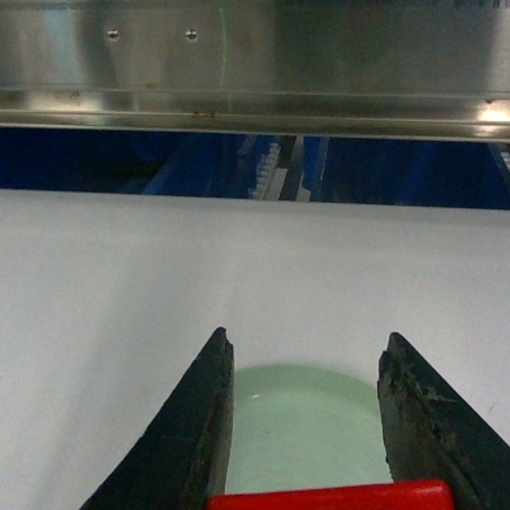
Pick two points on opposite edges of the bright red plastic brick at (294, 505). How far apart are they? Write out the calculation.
Actual size ≈ 3.3 cm
Endpoints: (208, 505), (453, 505)
Apparent size = 453 - 208 = 245 px
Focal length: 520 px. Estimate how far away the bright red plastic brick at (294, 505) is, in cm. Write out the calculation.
Depth = focal length * actual size / apparent size = 520 * 3.3 / 245 = 7.0 cm
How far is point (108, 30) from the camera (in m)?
0.366
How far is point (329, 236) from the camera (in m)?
0.434
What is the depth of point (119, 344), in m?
0.364
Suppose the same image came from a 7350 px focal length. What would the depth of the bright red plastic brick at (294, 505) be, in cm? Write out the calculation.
Depth = focal length * actual size / apparent size = 7350 * 3.3 / 245 = 99.0 cm
